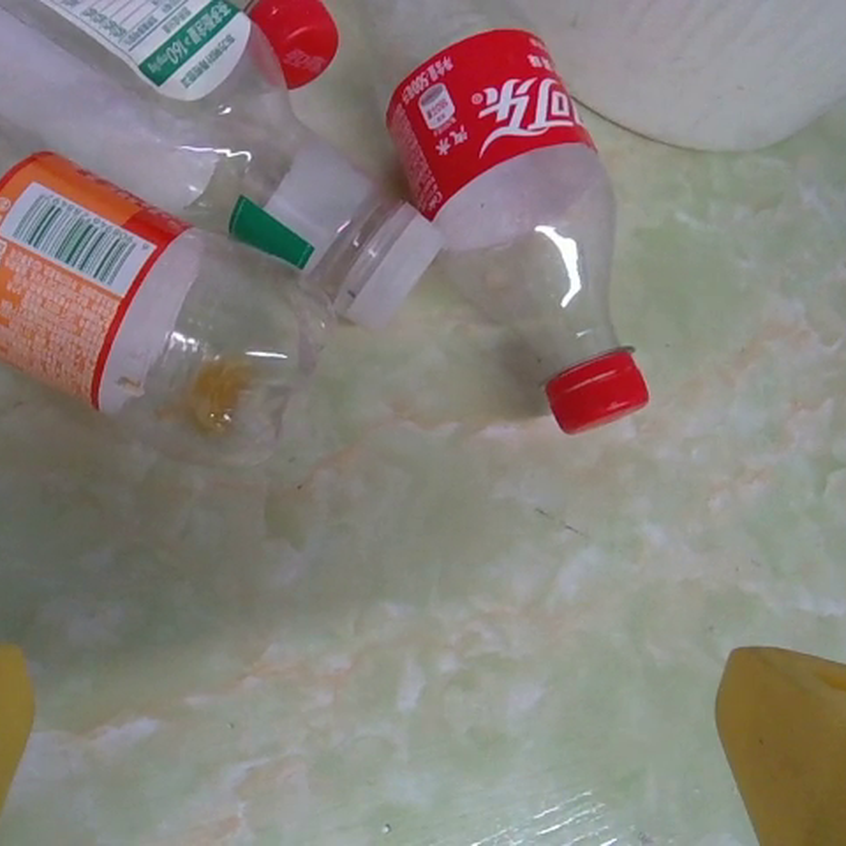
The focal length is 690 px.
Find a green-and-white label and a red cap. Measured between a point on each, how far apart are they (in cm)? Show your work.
Green-and-white label: at (182, 44), depth: about 19.4 cm
Red cap: at (598, 392), depth: about 21.4 cm
Gap across the image: about 15.7 cm
Depth gap = 21.4 - 19.4 = 2.0 cm
Total distance = sqrt(gap across the image^2 + depth gap^2) = sqrt(15.7^2 + 2.0^2) = 15.8 cm
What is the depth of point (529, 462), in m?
0.25
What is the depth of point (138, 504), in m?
0.21
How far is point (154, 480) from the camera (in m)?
0.21
